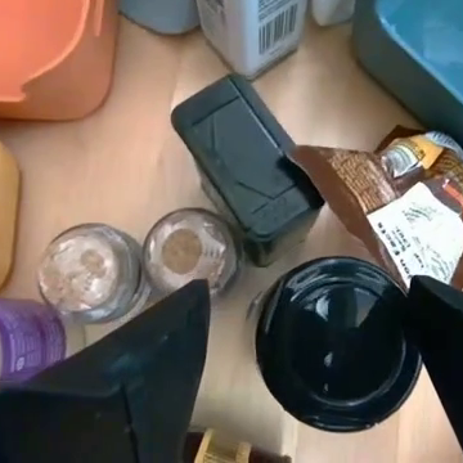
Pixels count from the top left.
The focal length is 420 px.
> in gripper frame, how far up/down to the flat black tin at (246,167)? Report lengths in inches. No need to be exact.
1 in up
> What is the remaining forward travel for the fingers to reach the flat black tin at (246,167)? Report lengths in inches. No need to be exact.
2 in
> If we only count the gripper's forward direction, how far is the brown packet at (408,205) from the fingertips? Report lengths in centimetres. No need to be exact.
7 cm
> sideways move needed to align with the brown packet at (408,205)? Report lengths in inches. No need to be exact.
2 in to the right
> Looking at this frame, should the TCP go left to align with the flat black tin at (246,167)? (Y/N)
Y
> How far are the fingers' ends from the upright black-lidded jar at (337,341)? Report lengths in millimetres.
13 mm
